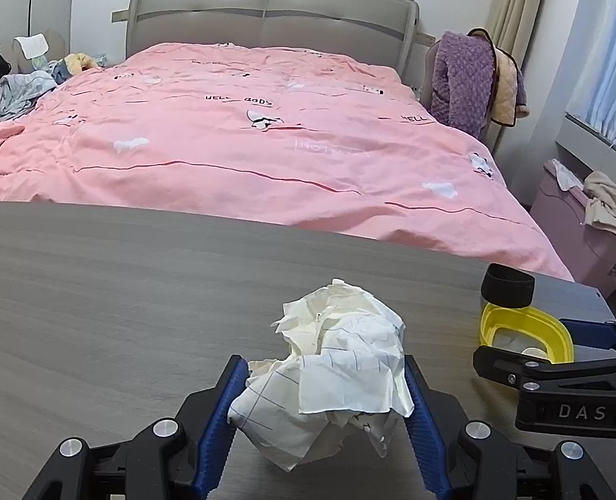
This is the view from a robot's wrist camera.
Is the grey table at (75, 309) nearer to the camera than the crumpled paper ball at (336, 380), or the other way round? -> the crumpled paper ball
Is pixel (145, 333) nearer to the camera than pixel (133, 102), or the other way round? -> pixel (145, 333)
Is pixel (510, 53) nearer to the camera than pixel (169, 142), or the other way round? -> pixel (169, 142)
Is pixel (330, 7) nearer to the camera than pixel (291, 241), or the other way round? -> pixel (291, 241)
